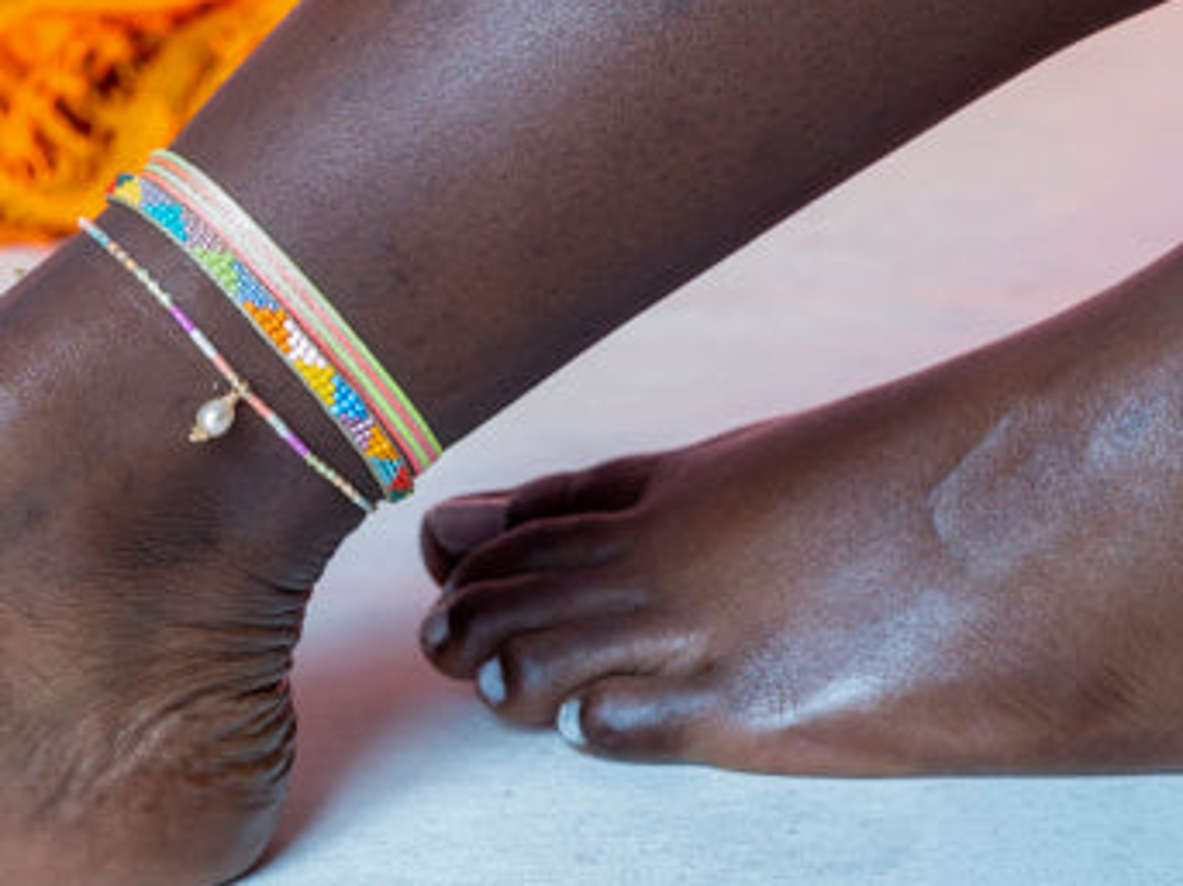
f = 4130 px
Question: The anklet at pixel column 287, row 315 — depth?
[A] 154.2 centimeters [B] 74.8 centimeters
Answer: B

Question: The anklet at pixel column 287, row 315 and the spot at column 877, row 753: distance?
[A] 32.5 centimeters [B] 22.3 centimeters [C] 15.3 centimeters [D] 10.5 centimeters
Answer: C

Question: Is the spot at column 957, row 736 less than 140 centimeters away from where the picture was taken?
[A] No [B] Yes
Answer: B

